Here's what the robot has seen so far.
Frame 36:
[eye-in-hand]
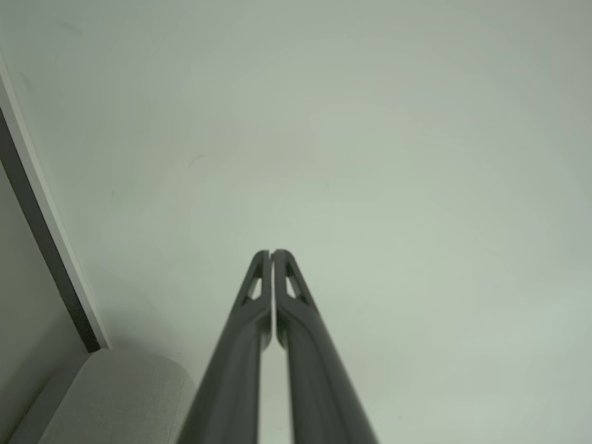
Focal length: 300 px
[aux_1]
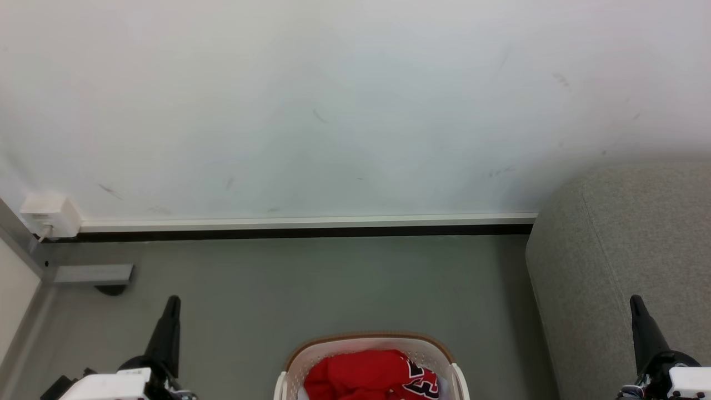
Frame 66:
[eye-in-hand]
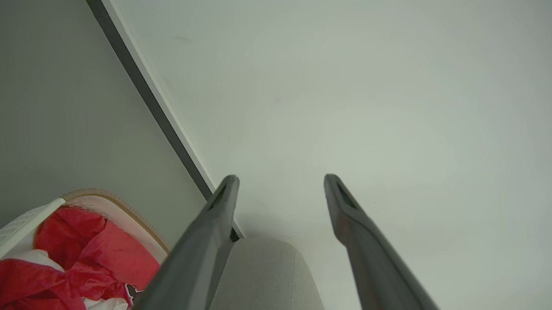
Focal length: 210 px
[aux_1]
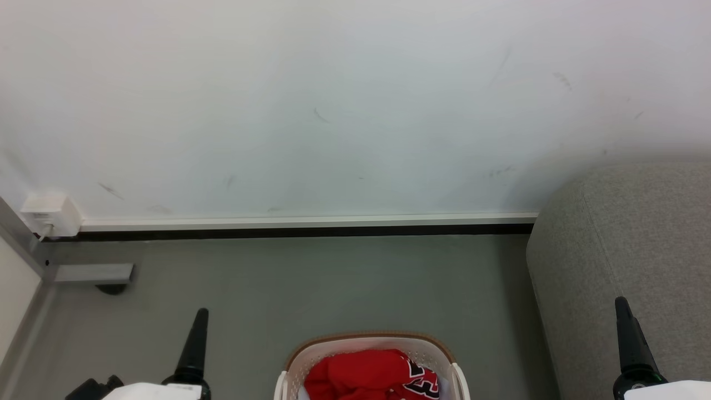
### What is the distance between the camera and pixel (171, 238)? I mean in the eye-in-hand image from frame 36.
61.5 centimetres

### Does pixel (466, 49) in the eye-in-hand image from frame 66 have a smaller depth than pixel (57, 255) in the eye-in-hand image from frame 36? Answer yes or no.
Yes

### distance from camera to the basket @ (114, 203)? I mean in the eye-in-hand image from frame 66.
34.4 centimetres

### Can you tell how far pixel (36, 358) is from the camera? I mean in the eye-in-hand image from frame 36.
57.7 centimetres

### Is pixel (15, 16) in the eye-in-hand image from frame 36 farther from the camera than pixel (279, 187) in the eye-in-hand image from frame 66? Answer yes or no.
No

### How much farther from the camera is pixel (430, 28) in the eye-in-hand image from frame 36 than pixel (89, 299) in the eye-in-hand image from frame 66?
15.5 centimetres

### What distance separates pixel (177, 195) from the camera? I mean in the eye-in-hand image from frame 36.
57.0 centimetres

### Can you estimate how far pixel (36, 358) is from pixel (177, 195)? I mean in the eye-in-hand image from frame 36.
48.7 centimetres

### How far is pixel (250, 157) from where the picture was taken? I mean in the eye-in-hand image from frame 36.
54.9 centimetres

